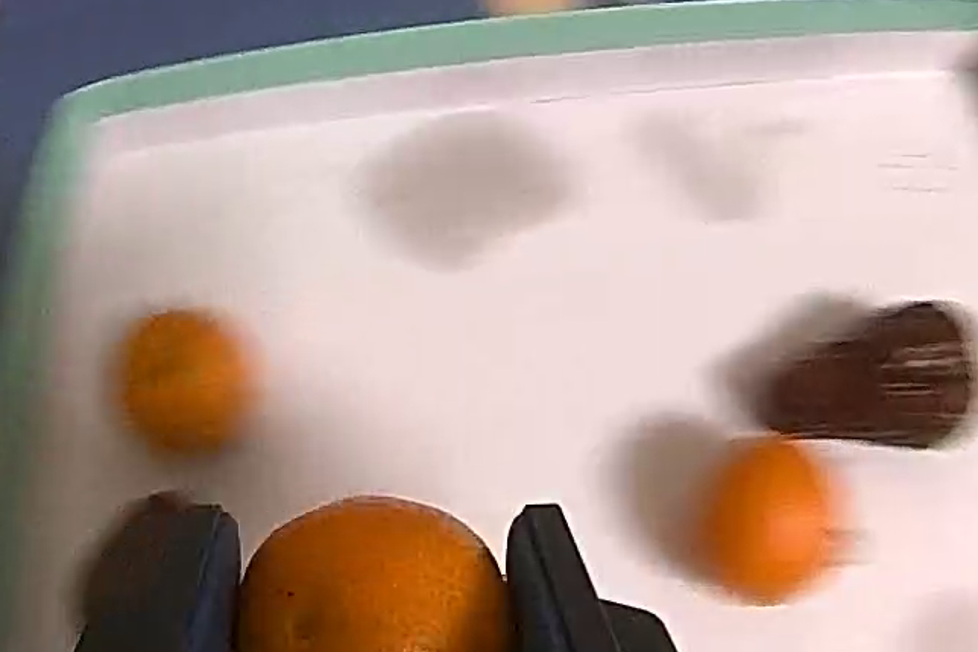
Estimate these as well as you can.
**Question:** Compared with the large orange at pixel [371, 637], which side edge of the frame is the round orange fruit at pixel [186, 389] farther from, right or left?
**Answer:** right

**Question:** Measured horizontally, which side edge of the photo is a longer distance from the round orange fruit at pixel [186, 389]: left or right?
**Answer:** right

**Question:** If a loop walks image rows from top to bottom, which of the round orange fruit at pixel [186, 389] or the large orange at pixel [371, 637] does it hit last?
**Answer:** the large orange

